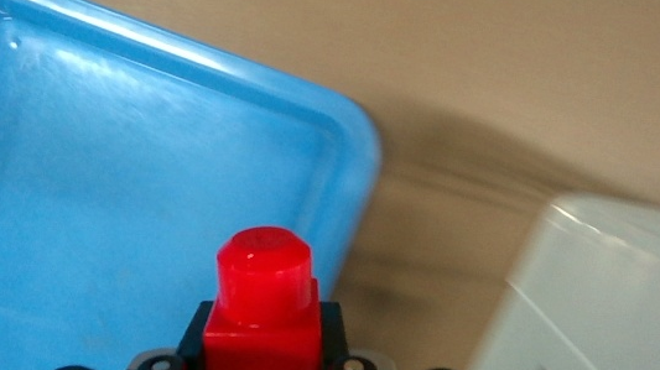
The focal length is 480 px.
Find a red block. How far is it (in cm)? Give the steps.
Pixel: (263, 338)
Edge pixels: (203, 337), (320, 337)
Apparent size = 320 - 203 = 117 px
Actual size ≈ 3.1 cm
Depth = focal length × actual size / apparent size = 480 × 3.1 / 117 = 12.7 cm
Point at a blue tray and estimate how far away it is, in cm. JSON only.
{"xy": [87, 149], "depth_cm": 28.7}
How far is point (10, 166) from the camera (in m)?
0.288
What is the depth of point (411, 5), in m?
0.279
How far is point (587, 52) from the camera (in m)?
0.286
